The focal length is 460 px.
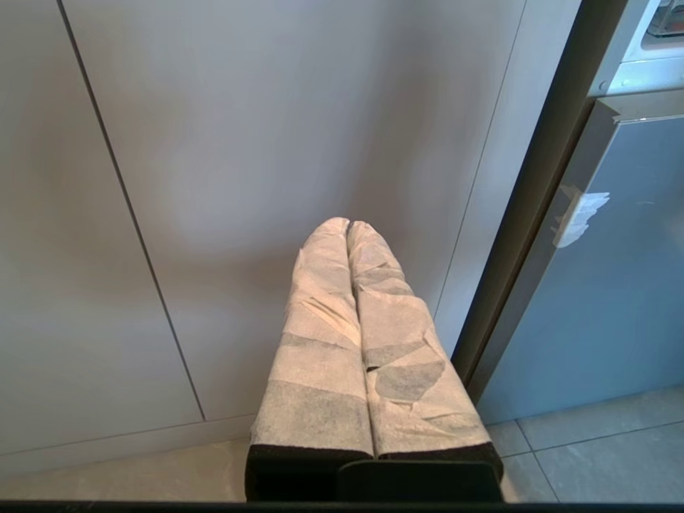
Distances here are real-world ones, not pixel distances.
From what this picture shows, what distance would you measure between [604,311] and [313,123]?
0.630 m

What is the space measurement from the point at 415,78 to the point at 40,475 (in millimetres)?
1073

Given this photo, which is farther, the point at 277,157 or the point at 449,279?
the point at 449,279

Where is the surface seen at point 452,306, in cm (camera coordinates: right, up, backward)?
(19.3, -8.9, -86.0)

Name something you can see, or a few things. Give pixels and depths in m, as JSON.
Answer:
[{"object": "pale cabinet doors", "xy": [63, 214], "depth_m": 0.516}]

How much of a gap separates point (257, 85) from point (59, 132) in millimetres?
206

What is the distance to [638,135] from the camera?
56.1 centimetres

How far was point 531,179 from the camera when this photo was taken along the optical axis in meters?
0.692

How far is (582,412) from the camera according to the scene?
45.34 inches

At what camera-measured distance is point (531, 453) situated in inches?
42.46

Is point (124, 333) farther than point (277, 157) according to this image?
Yes

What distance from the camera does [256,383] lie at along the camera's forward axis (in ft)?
2.896

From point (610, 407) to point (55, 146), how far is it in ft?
4.135

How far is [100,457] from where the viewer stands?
3.133 ft

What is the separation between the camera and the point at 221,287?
675 mm

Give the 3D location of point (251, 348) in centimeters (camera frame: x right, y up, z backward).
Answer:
(-16.3, -16.1, -80.4)

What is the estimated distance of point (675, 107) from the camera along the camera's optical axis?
57.2cm
